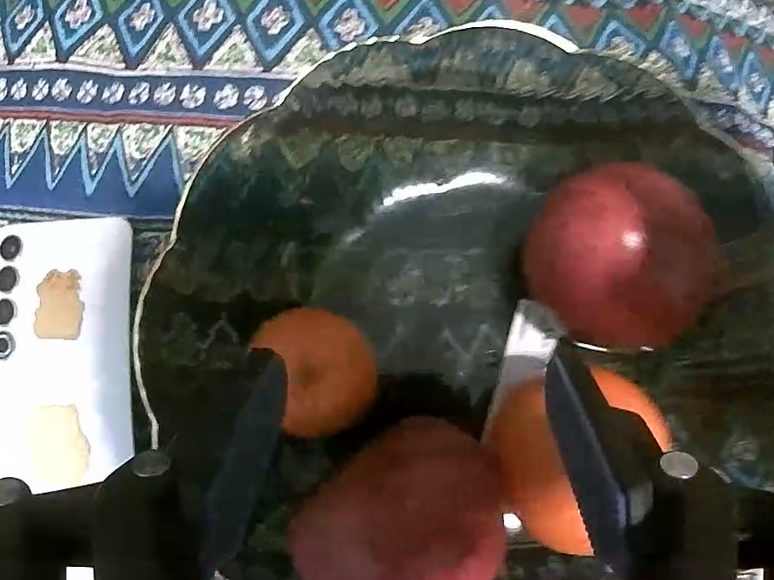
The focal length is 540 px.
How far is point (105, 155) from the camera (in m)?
0.22
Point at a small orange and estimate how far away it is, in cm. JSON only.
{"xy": [320, 373], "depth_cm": 16.4}
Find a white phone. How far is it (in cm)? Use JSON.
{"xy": [57, 355], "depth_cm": 18.0}
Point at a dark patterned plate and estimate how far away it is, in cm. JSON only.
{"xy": [460, 44], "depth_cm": 20.0}
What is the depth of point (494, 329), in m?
0.21
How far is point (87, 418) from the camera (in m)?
0.17
